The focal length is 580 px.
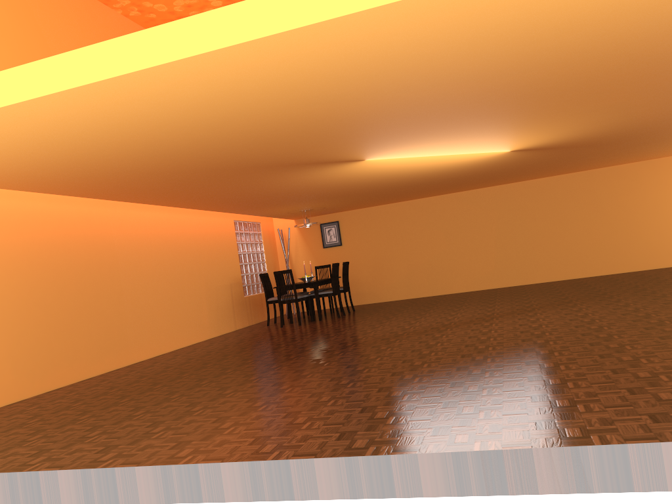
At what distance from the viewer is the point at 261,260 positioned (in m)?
10.2

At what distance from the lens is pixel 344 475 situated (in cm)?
230

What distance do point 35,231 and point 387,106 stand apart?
11.7ft

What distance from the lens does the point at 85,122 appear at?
10.4 feet

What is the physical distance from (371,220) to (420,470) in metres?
8.33

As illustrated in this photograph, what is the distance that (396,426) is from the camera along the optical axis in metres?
2.61

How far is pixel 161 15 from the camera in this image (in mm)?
7335

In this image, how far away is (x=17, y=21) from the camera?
5.51 meters

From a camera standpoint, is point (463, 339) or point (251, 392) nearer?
point (251, 392)

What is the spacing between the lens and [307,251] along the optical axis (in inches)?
424

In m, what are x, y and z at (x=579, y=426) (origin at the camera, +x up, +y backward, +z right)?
(-0.68, -2.26, 0.94)

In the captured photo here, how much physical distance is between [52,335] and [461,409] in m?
4.15

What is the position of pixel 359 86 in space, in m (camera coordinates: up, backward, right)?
(0.91, -3.22, 0.13)

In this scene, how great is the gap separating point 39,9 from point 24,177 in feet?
8.31

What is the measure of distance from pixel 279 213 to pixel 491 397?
6.79 meters

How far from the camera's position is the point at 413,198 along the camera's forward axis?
32.7ft

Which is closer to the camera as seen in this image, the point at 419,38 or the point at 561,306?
the point at 419,38

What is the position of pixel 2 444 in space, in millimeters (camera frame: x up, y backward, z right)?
(-1115, -3369, -1928)

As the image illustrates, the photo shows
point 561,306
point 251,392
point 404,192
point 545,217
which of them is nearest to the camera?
point 251,392

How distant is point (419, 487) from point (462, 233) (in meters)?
8.07

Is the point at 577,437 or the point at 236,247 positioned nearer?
the point at 577,437

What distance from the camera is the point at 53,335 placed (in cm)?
538

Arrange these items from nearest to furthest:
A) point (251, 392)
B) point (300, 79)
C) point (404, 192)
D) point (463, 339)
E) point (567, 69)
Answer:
point (300, 79), point (567, 69), point (251, 392), point (463, 339), point (404, 192)
